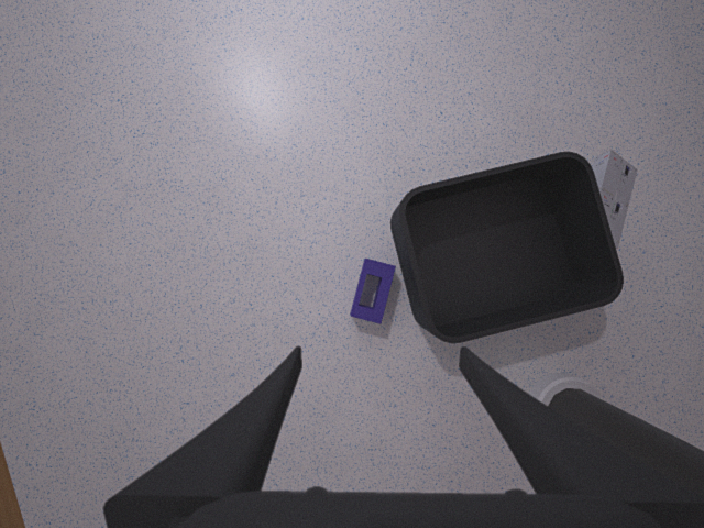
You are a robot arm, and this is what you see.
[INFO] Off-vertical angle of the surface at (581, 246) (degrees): 0
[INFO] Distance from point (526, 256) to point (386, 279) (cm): 19.4
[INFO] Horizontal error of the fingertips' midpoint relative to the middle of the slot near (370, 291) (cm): 2.1
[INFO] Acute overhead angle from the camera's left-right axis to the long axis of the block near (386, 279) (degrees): 75
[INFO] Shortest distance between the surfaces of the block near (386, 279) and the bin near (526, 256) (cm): 1.0
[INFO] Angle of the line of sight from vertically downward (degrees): 3
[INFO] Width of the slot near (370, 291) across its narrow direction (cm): 2.0
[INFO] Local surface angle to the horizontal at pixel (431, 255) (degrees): 0
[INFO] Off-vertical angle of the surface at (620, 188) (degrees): 69
